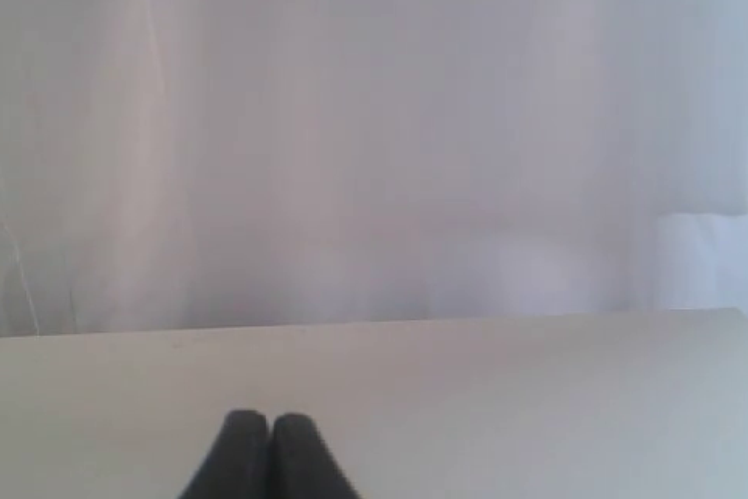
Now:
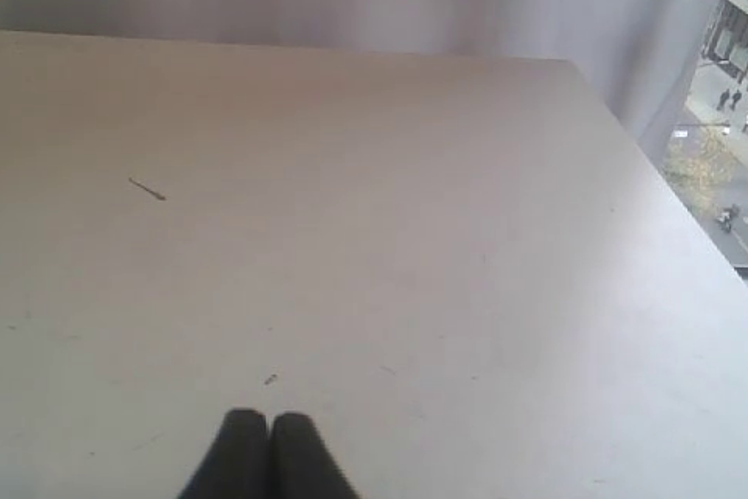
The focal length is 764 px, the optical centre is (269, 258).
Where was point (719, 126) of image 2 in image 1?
out of view
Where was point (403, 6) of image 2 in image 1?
[550, 272]
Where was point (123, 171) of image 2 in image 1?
hidden
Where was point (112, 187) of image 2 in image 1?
hidden
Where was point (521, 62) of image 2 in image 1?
[686, 316]
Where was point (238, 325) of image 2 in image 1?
out of view
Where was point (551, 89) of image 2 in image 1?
[725, 342]
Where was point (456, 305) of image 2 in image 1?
out of view
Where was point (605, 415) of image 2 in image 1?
out of view
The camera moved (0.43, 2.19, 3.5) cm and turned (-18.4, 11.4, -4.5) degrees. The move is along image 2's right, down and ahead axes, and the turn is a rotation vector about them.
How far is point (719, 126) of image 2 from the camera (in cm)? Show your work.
In image 1: out of view, so can't triangulate
Depth by eye ≈ 243.0 cm
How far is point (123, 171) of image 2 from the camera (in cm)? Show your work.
In image 1: hidden, so can't triangulate
Depth by eye ≈ 50.0 cm
